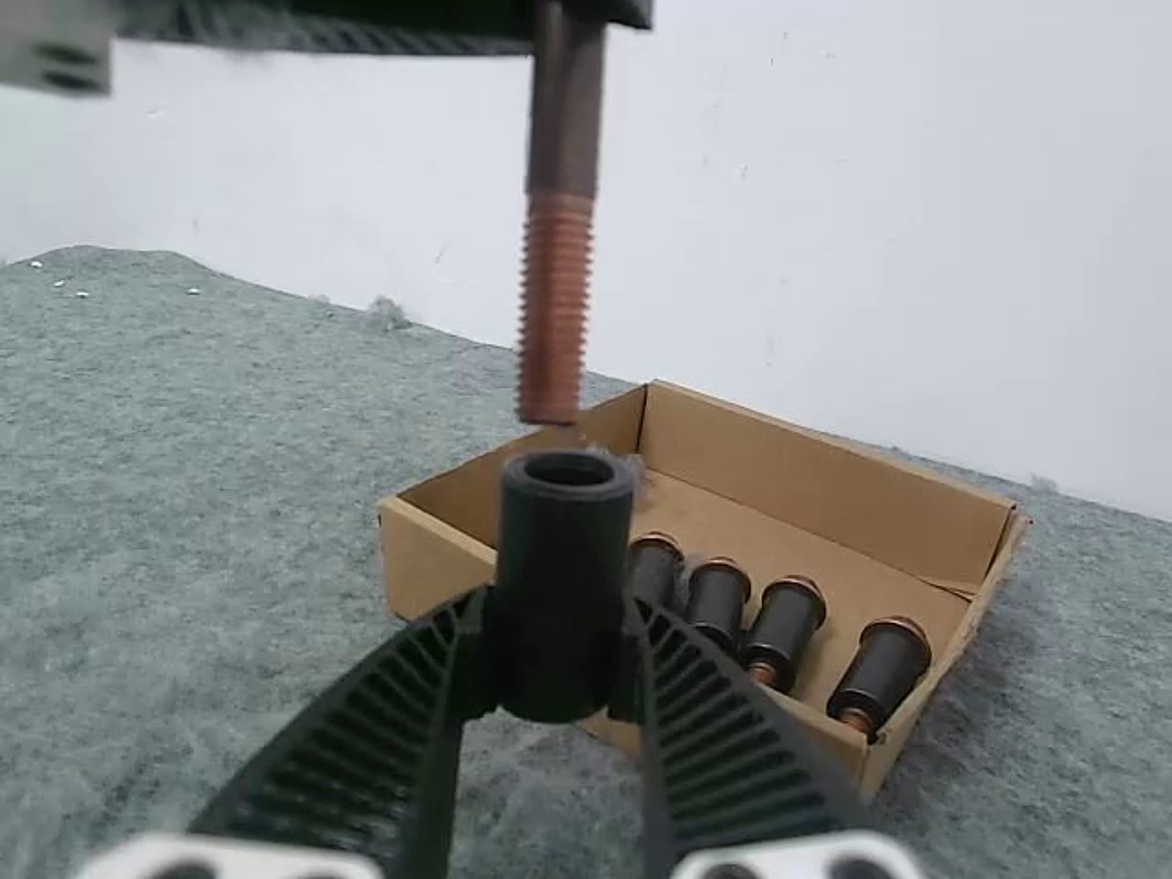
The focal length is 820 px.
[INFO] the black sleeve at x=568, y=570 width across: 2cm
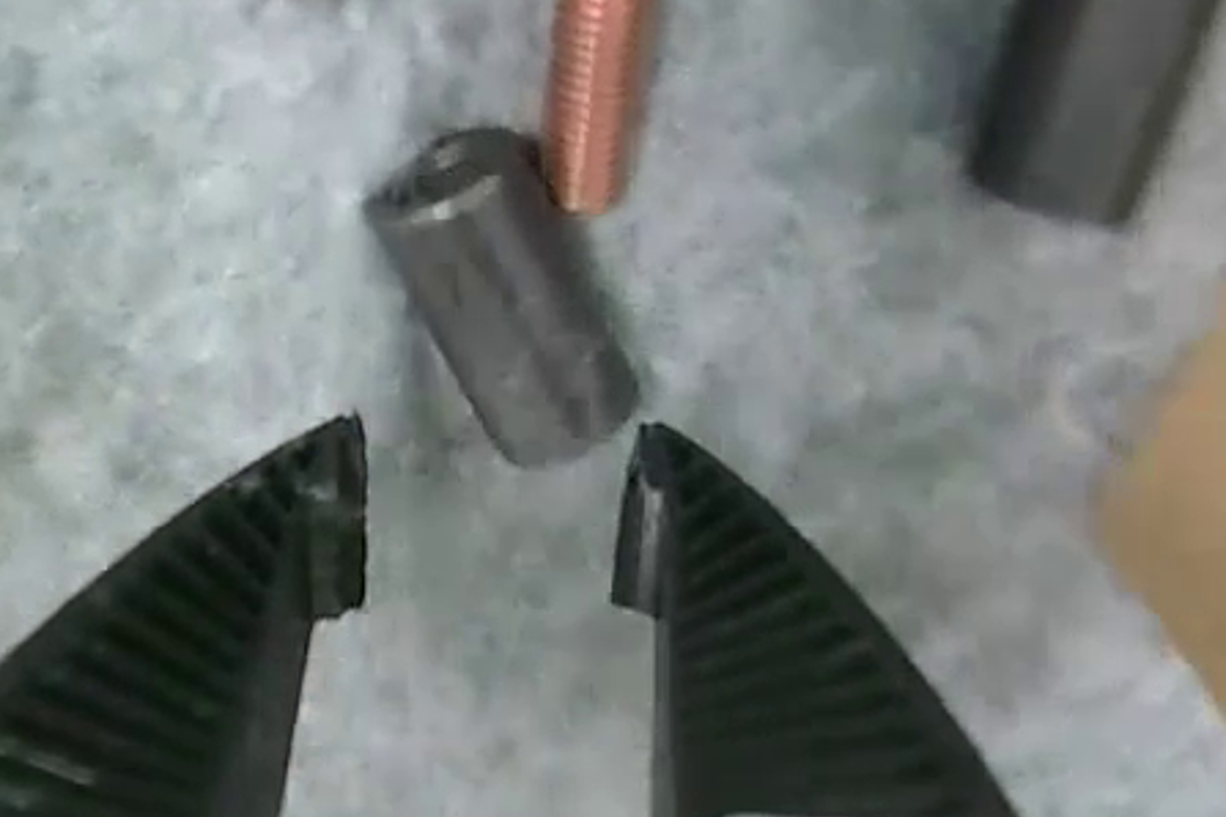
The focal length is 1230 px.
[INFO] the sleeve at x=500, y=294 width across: 2cm
